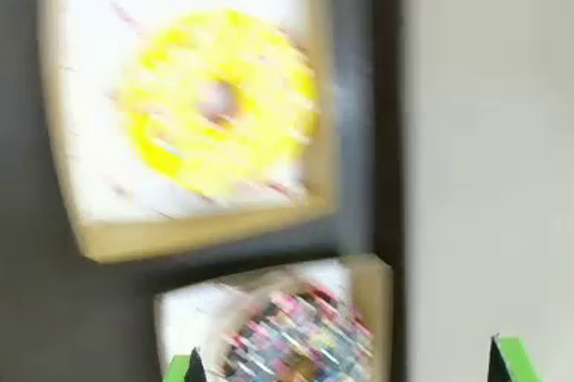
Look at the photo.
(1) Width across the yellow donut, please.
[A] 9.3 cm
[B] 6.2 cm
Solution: [A] 9.3 cm
